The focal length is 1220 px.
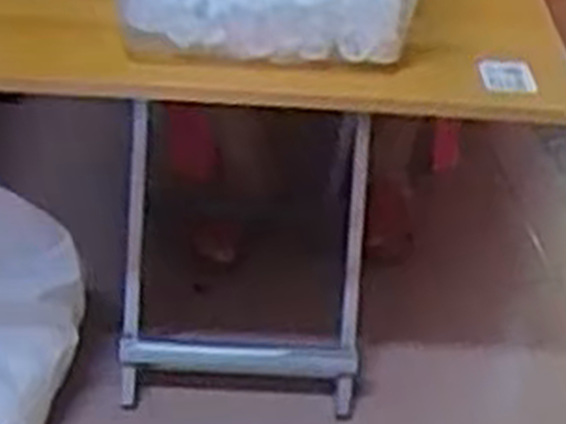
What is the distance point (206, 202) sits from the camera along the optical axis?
5.405ft

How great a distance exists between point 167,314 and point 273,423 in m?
0.258

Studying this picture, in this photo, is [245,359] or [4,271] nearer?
[4,271]

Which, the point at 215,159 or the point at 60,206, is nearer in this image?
the point at 60,206

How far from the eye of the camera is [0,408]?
1.284 metres

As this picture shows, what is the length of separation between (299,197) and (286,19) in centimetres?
50.0

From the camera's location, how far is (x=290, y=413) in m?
1.498

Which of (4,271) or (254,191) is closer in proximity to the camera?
(4,271)

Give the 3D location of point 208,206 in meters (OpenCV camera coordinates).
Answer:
(-0.101, -0.007, 1.649)

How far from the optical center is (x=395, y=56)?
1.151 m

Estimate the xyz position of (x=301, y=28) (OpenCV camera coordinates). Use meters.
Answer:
(0.017, -0.168, 1.141)

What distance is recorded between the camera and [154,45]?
1.125 metres

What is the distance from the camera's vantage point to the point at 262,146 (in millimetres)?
1593

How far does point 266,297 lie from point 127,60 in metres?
0.619

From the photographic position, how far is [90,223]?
4.788ft

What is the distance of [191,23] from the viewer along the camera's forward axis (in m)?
1.137

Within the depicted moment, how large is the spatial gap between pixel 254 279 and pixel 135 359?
264 millimetres

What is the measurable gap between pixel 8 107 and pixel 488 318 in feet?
2.906

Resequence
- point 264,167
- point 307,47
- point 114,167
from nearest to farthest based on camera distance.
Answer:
point 307,47 < point 114,167 < point 264,167

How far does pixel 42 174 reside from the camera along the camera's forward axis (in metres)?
1.414

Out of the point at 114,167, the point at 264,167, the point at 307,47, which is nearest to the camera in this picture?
the point at 307,47

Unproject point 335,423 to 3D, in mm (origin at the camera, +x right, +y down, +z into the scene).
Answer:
(64, 259, 1494)

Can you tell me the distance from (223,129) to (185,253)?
0.588 ft
